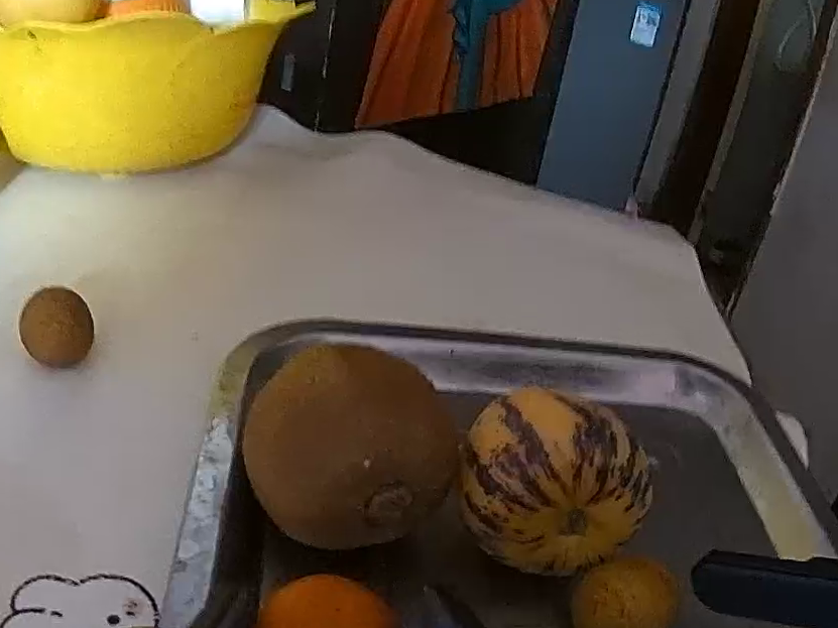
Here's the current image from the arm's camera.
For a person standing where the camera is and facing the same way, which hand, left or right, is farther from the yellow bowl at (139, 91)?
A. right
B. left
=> A
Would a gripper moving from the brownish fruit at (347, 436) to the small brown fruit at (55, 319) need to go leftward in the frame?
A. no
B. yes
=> B
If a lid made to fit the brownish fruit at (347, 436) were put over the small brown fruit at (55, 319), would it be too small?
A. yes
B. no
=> B
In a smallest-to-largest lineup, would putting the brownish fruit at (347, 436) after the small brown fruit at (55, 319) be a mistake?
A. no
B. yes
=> A
